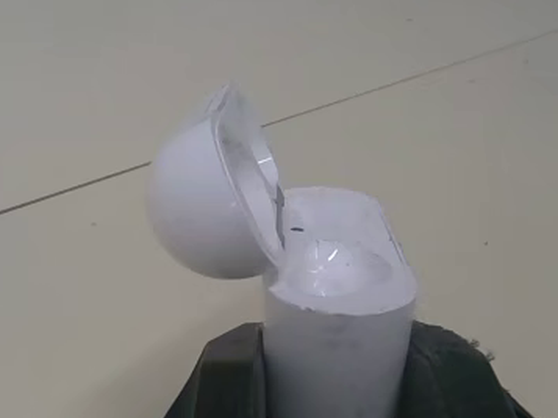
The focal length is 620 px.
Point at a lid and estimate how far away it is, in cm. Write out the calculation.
Position in the image: (213, 193)
Edges: (188, 121), (240, 277)
Apparent span = √((240 - 188)² + (277 - 121)²) = 164 px
Real span ≈ 2.1 cm
Depth = focal length · real span / apparent span = 620 · 2.1 / 164 = 7.9 cm
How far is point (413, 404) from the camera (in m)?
0.080
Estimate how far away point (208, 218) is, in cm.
7.5
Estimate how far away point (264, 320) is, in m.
0.084
